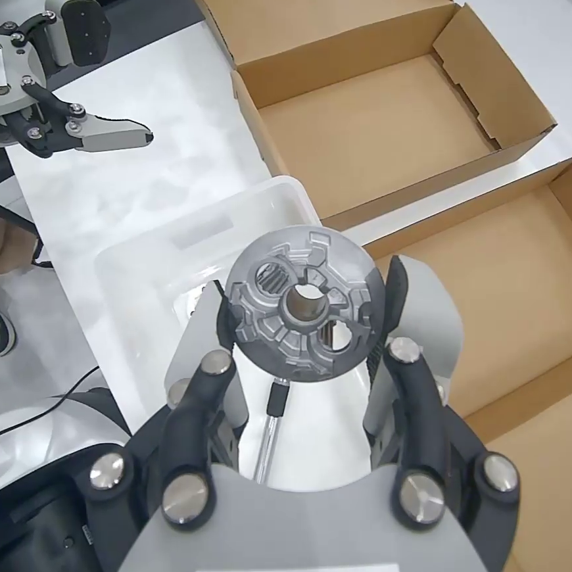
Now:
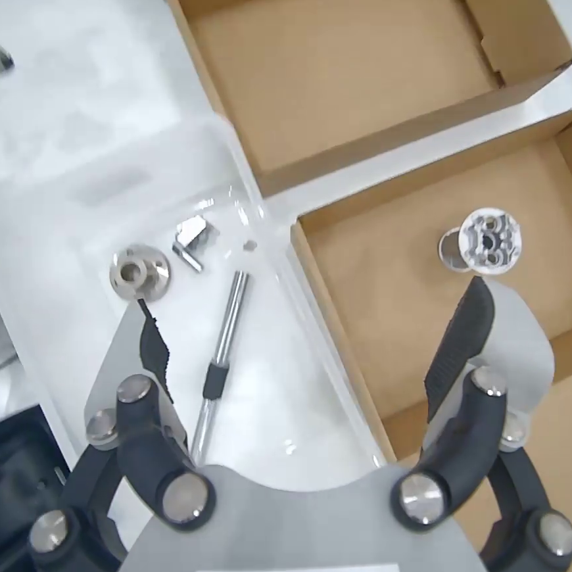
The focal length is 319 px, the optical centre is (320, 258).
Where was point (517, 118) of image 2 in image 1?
[514, 172]
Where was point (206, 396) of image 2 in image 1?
[269, 414]
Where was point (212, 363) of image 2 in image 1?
[275, 382]
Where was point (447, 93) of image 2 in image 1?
[454, 155]
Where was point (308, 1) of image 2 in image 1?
[339, 94]
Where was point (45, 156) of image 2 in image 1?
[133, 213]
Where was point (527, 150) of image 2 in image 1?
[526, 197]
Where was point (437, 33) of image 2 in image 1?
[441, 112]
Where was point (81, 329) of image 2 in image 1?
[156, 358]
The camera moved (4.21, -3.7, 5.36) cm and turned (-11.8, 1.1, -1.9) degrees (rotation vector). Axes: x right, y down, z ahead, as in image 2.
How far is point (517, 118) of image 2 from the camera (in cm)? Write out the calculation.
In image 1: (514, 172)
Lens distortion: too large to triangulate
Estimated depth ≈ 34.7 cm
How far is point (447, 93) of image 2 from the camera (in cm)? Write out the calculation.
In image 1: (454, 155)
Lens distortion: small
Without the rotation = (454, 155) rotated by (11.8, -1.1, 1.9) degrees = (464, 82)
Disparity in x = 464 − 447 = 17 px
Pixels from centre = 464 − 320 = 144 px
Depth = (focal length × move right − pixels from centre × move ahead) / disparity = (319 × 4.21 − 144 × 5.36) / 17 = (1342.99 − 771.84) / 17 = 571.15 / 17 = 33.6 cm
